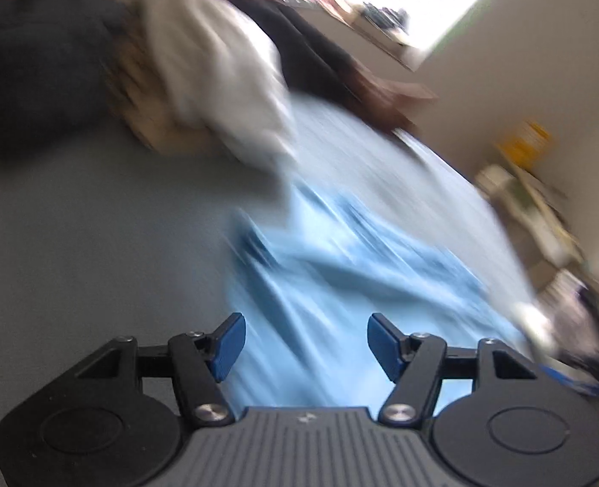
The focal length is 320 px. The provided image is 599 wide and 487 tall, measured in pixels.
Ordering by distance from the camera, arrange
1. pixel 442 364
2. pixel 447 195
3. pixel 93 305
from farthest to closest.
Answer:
pixel 447 195
pixel 93 305
pixel 442 364

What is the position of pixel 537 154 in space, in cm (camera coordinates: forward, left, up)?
(135.0, -133.2, 49.2)

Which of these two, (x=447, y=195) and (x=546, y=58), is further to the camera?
(x=546, y=58)

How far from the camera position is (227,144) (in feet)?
1.04

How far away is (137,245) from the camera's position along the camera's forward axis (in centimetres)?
20.2

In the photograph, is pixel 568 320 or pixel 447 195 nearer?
pixel 568 320

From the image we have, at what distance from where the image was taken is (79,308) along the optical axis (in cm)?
15.3

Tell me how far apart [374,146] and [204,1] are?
0.42m

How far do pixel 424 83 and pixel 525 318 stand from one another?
1.32 meters

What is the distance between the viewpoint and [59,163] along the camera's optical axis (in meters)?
0.20

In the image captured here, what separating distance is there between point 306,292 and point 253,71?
231 mm

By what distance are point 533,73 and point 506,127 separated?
38.2 cm

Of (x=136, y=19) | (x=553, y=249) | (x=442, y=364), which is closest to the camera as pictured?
(x=442, y=364)

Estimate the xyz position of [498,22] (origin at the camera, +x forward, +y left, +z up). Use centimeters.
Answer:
(105.3, -98.8, 110.7)

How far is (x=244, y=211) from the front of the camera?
11.11 inches

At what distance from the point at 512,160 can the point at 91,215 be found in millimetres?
1848

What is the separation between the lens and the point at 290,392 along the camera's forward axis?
0.19m

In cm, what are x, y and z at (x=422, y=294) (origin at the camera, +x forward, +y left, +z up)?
(36.0, -14.9, -6.2)

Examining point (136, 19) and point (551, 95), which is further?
point (551, 95)

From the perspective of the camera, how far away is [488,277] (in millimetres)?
548

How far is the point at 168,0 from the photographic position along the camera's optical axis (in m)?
0.27

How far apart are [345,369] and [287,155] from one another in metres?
0.23

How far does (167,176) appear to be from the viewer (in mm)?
254
